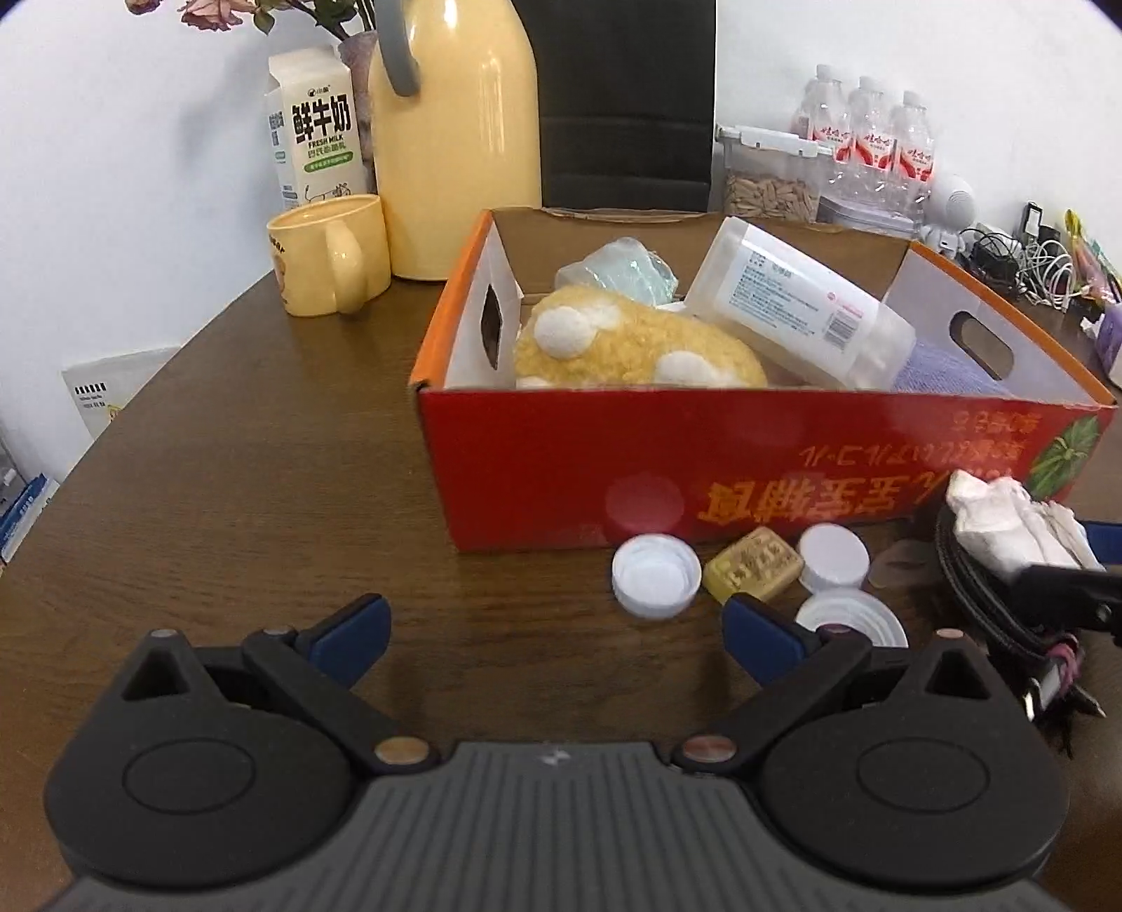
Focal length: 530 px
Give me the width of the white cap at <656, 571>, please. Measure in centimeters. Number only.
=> 3.0
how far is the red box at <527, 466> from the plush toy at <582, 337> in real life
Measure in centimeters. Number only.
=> 5.5
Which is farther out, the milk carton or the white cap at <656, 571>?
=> milk carton
